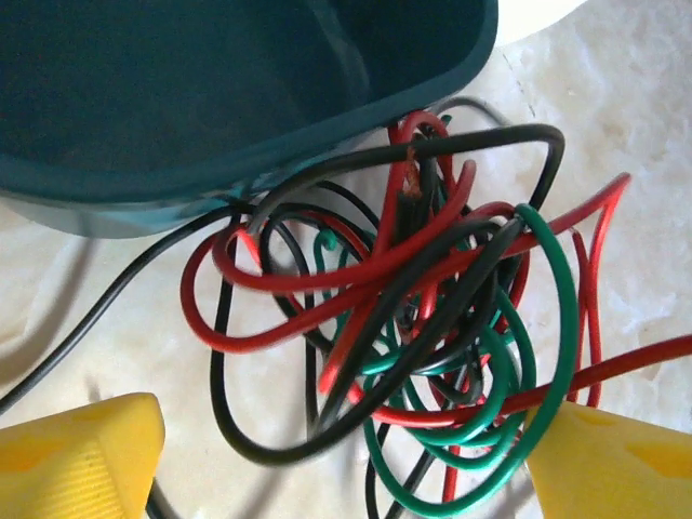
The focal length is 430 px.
From where the picture was taken, point x=313, y=494 is about 14 cm away.
The range from the camera to point x=107, y=373 is 12 cm.
The distance from the camera to point x=40, y=397 is 12 cm.
A string stretched from point x=40, y=397 to point x=229, y=81 would measure 12 cm.
